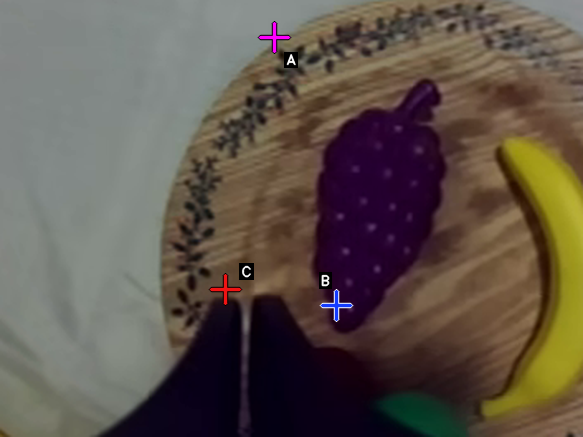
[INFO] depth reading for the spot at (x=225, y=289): 0.388 metres
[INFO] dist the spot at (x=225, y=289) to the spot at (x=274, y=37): 0.164 metres
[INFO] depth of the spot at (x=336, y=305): 0.347 metres
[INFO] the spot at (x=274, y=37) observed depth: 0.401 metres
